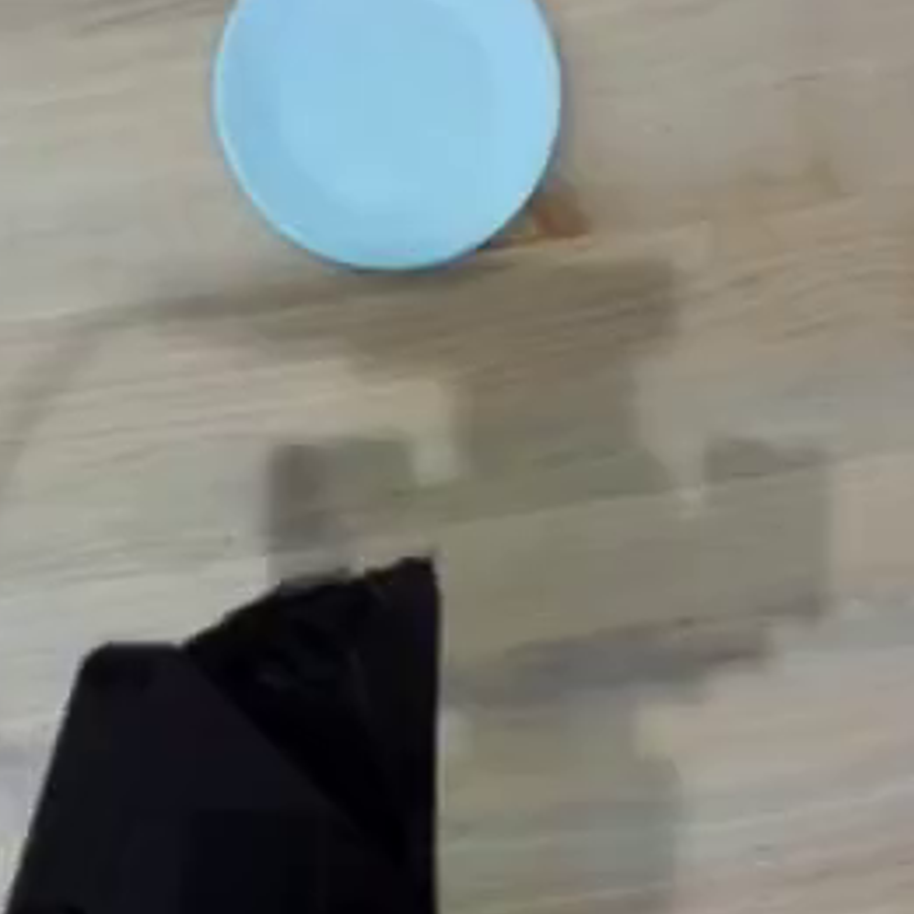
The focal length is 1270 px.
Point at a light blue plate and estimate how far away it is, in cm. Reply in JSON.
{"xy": [390, 85], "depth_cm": 42.6}
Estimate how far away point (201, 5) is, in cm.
42.6
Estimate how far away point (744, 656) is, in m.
0.455
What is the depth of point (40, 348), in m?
0.433
